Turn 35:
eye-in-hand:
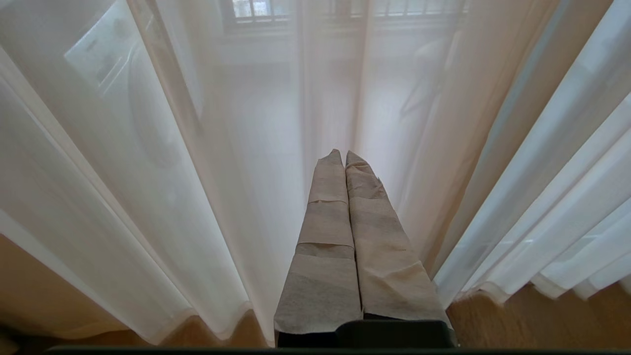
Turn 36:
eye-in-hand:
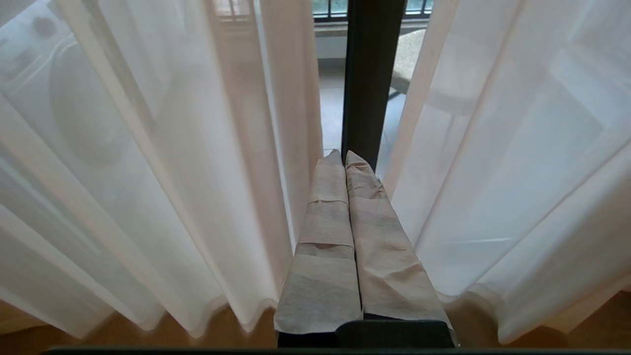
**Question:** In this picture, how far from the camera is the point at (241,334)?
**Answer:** 102.7 cm

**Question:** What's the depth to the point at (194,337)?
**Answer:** 102.0 cm

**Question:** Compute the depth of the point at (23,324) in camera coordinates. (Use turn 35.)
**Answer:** 101.2 cm

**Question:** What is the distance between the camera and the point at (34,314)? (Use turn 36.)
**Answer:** 95.2 cm

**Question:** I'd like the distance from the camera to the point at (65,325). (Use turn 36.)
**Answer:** 103.6 cm

